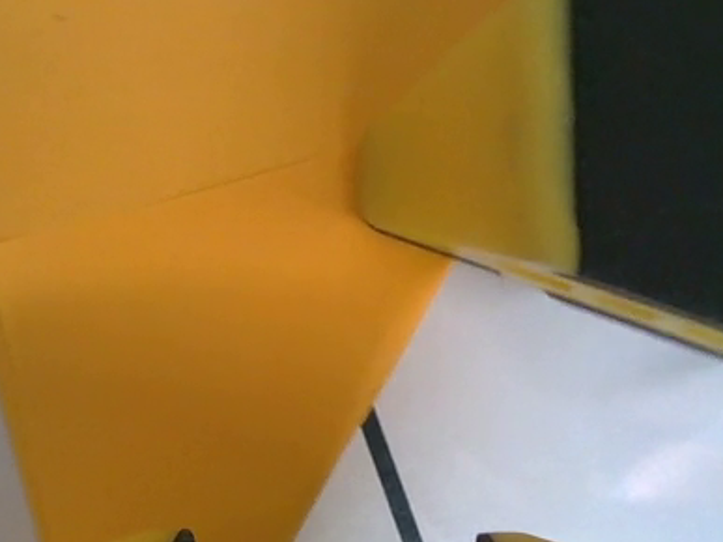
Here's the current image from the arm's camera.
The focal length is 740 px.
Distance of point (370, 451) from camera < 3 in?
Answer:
No
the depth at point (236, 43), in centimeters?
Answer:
Approximately 13.9 cm
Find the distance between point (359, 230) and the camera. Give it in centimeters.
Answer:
Approximately 14.3 cm
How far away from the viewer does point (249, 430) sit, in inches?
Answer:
Approximately 5.0 in
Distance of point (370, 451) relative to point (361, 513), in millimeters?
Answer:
Approximately 11 mm
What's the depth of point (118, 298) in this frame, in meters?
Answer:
Approximately 0.123 m
